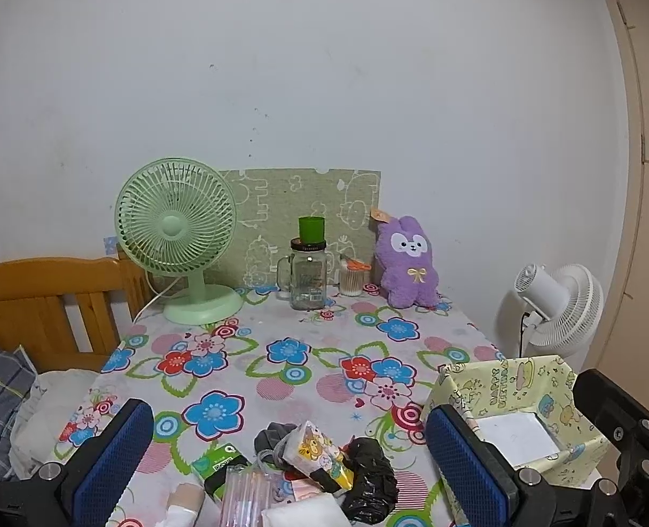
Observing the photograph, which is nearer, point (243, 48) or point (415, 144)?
point (243, 48)

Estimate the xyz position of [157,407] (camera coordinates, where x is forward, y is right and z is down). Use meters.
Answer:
(0.379, -0.229, 0.194)

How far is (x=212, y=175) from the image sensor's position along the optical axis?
515 mm

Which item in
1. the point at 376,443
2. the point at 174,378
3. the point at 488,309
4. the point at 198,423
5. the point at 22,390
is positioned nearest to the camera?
the point at 376,443

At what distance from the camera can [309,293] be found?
26.74 inches

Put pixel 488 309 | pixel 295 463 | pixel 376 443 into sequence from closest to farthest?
pixel 295 463
pixel 376 443
pixel 488 309

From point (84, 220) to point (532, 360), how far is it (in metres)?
0.962

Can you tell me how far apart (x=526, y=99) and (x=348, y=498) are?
1053 mm

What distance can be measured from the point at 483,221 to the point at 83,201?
1.059 meters

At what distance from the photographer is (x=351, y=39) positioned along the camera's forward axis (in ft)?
2.147

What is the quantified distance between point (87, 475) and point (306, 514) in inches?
9.54

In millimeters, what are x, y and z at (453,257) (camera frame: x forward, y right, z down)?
(867, 359, -25)

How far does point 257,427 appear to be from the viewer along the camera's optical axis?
1.199 feet

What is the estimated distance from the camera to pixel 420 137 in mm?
755

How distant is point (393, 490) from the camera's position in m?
0.258

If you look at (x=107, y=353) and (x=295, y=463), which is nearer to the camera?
(x=295, y=463)

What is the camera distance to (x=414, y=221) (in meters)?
0.793

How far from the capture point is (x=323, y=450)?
0.912 feet

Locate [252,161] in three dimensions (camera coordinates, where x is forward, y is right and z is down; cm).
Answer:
(71.7, -15.8, -23.7)

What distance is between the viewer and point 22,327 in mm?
670

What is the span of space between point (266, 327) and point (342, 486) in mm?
388

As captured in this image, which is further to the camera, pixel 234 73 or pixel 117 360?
pixel 234 73

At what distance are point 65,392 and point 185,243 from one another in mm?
410
